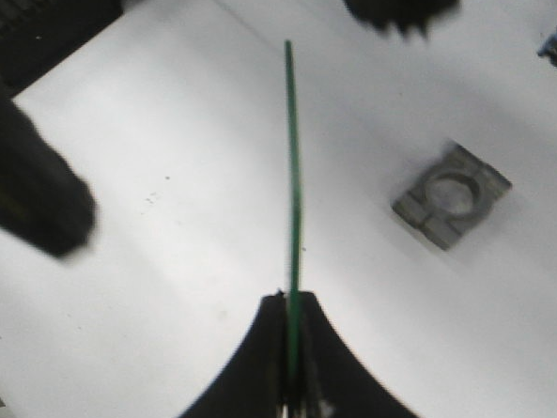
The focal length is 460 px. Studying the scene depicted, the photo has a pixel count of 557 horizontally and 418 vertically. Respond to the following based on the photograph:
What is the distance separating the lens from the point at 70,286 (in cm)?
25.2

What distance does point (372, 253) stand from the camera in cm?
24.5

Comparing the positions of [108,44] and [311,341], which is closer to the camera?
[311,341]

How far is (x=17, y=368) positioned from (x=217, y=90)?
0.187 m

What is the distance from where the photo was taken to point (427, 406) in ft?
0.723

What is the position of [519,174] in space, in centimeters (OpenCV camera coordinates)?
(13.3, -1.9, 25.3)

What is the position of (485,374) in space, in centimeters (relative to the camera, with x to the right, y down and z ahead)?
(10.0, 8.0, 22.3)

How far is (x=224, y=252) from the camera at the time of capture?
9.91 inches

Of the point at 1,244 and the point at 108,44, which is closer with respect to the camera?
the point at 1,244

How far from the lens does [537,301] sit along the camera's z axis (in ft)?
0.760

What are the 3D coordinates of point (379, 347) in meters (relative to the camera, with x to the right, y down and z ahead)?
(0.050, 0.069, 0.230)

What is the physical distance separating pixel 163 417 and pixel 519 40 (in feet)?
0.957

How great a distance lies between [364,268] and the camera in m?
0.243

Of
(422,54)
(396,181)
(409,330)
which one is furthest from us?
(422,54)

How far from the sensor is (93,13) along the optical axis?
29.9cm

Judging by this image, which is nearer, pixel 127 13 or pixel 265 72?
pixel 265 72

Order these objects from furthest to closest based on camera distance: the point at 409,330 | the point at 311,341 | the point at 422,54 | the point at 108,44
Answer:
the point at 108,44
the point at 422,54
the point at 409,330
the point at 311,341

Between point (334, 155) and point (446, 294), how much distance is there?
9.6cm

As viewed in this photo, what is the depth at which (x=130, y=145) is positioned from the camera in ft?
0.910

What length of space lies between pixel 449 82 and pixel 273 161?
116mm

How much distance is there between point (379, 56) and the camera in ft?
0.928

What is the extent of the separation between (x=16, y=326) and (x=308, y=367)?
222 millimetres

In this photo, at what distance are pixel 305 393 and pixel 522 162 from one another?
22.8 centimetres
